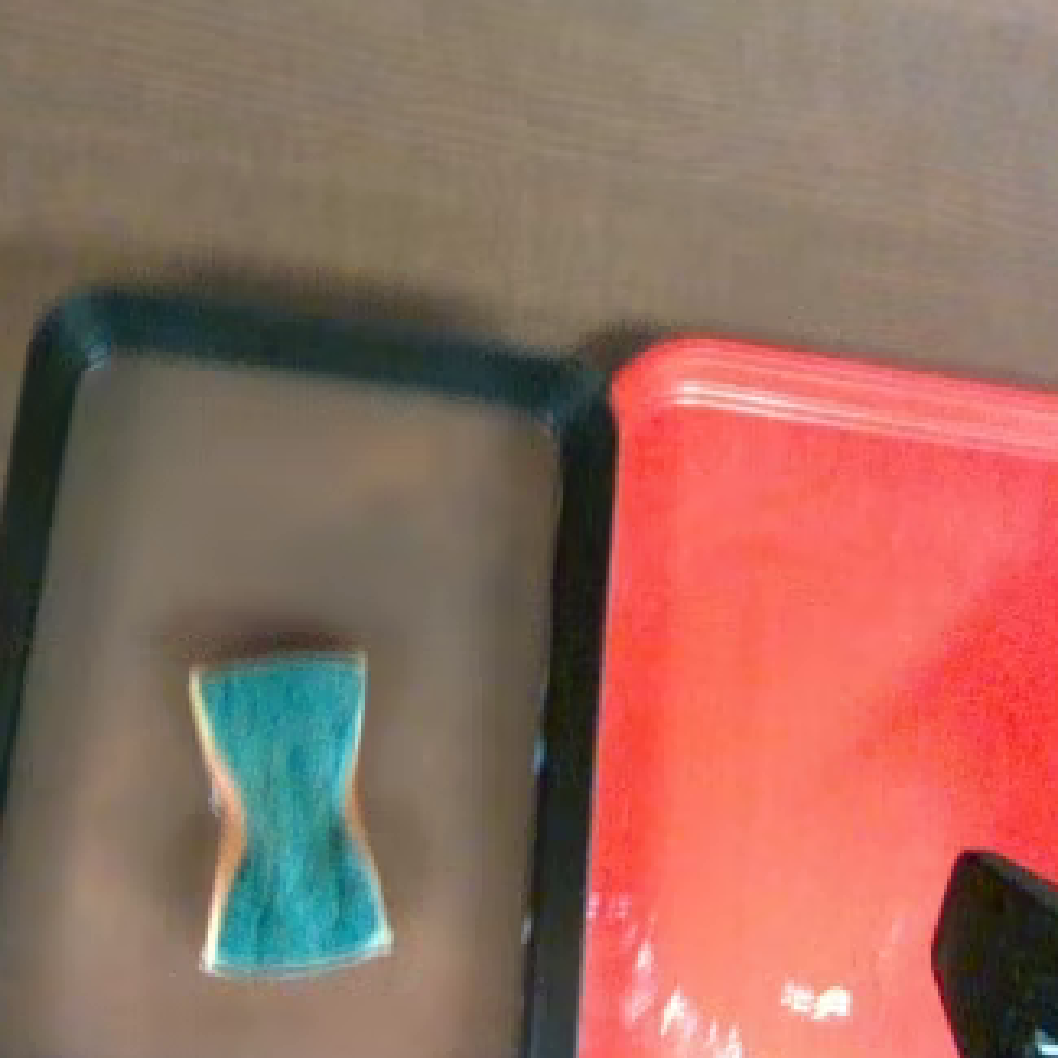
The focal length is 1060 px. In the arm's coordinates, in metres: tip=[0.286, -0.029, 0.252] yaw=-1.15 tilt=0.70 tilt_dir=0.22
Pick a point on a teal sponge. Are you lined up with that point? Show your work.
Teal sponge: at (288, 818)
Spot straight below the gripper: (292, 822)
Gap right in the image ≈ -0.001 m
Gap up in the image ≈ 0.001 m
Image right, in the arm's axes = (cos(yaw), sin(yaw)) = (cos(-1.15), sin(-1.15)) = (0.408, -0.913)
Image up, in the arm's axes = (-sin(yaw), cos(yaw)) = (0.913, 0.408)
Move = gap right × image right + gap up × image up = -0.001 × (0.408, -0.913) + 0.001 × (0.913, 0.408) = (0.001, 0.001) m
New position = tip + move = (0.286, -0.029) + (0.001, 0.001) = (0.287, -0.028) m
Distance to move = √(0.001² + 0.001²) = 0.001 m
Lined up (within 0.02 m)? 0.001 < 0.02, so yes
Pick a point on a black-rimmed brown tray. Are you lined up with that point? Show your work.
Black-rimmed brown tray: at (34, 607)
Spot straight below the gripper: (292, 822)
Gap right in the image ≈ -0.084 m
Gap up in the image ≈ 0.066 m
Image right, in the arm's axes = (cos(yaw), sin(yaw)) = (cos(-1.15), sin(-1.15)) = (0.408, -0.913)
Image up, in the arm's axes = (-sin(yaw), cos(yaw)) = (0.913, 0.408)
Move = gap right × image right + gap up × image up = -0.084 × (0.408, -0.913) + 0.066 × (0.913, 0.408) = (0.026, 0.104) m
New position = tip + move = (0.286, -0.029) + (0.026, 0.104) = (0.312, 0.075) m
Distance to move = √(0.026² + 0.104²) = 0.107 m
Lined up (within 0.02 m)? 0.107 ≥ 0.02, so no
